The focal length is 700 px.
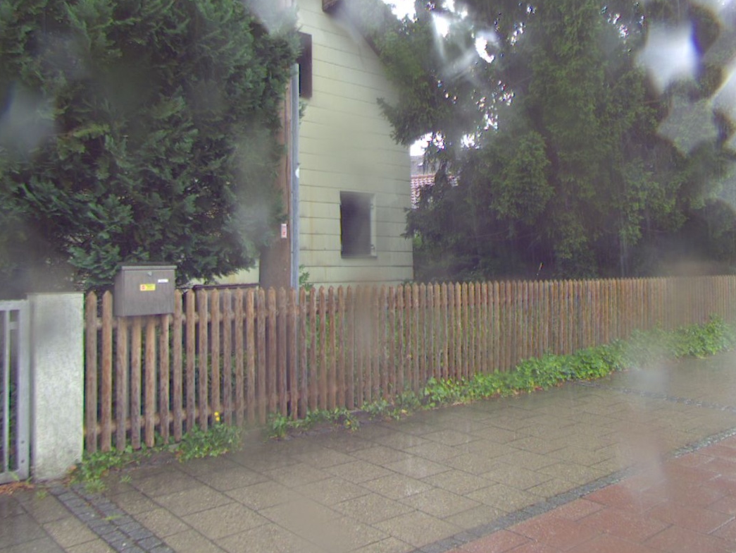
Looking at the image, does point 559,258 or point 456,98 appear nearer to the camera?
point 456,98

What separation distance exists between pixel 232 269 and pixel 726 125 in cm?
726

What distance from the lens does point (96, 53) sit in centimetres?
409

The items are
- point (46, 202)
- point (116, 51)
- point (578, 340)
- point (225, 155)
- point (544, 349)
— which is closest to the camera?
point (116, 51)

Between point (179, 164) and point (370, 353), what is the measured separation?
9.67 ft

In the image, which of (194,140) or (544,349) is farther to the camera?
(544,349)

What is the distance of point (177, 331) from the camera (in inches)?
188

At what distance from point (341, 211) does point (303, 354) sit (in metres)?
5.92

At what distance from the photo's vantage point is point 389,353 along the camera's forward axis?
6846mm

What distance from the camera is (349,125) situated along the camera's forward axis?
12461mm

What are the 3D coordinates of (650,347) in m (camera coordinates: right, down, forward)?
(3.52, 0.84, 8.83)

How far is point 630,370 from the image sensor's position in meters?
8.36

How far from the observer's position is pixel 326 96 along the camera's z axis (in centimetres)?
1209

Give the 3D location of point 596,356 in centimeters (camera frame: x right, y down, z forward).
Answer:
(260, 87, 804)

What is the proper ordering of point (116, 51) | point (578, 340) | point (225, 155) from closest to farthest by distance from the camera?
point (116, 51)
point (225, 155)
point (578, 340)

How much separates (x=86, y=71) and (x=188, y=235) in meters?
1.99

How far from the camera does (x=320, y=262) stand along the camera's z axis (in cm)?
1201

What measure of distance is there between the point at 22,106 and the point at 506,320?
193 inches

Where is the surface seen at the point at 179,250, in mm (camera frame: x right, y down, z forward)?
(-1376, -187, 5075)

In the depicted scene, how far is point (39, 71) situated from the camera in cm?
398

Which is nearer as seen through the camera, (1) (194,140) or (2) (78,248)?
(2) (78,248)

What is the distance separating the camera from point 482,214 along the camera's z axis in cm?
1122

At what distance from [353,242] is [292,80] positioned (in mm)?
7038
